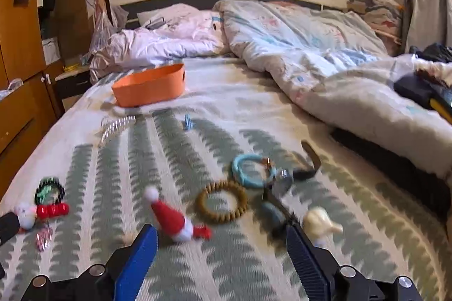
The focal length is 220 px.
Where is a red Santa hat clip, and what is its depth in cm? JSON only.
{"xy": [174, 224], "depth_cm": 20.1}
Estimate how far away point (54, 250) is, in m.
0.206
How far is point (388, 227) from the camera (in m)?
0.203
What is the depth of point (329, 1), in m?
1.393
